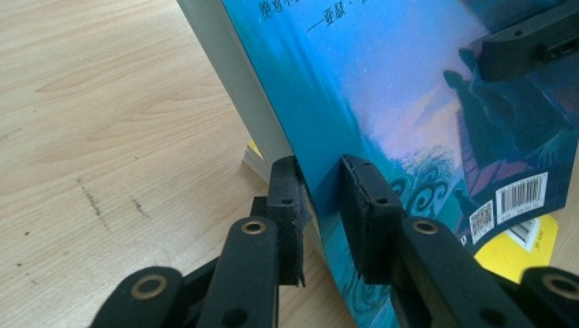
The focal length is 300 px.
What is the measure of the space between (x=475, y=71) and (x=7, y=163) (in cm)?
27.7

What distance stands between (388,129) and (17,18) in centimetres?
30.3

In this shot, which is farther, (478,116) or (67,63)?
(67,63)

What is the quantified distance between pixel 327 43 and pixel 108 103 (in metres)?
0.197

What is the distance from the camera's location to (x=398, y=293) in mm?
71

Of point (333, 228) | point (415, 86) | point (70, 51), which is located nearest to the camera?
point (333, 228)

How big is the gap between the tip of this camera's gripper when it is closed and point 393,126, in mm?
46

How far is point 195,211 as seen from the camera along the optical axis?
0.199m

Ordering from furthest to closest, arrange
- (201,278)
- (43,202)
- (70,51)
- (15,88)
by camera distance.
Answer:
(70,51) > (15,88) > (43,202) > (201,278)

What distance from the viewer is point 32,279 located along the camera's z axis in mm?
163

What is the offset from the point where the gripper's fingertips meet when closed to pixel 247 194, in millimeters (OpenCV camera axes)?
(-40, 14, 99)

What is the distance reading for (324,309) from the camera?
18.9 centimetres

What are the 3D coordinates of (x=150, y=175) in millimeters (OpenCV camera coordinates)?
(-96, 8, 204)

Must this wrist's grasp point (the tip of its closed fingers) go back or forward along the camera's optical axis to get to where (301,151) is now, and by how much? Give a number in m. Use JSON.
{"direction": "back", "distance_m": 0.020}

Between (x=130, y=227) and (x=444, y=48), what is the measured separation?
201 millimetres

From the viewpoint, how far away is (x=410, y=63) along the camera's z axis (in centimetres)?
12.7

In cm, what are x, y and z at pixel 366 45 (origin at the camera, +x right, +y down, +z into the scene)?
(3.0, -4.7, 11.7)

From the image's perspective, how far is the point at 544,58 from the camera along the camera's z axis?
0.119m

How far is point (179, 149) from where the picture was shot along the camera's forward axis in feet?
0.713

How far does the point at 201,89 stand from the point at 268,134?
0.154 metres

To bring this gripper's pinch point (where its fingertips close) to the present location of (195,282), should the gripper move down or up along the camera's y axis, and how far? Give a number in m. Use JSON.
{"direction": "down", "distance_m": 0.019}

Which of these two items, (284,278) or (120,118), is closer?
(284,278)

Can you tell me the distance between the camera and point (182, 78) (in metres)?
0.247

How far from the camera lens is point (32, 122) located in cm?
20.2

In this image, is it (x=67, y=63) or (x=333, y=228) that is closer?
(x=333, y=228)

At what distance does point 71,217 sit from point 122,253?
0.039m

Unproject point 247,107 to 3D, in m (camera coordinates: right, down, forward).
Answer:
(-0.016, -0.022, 0.116)
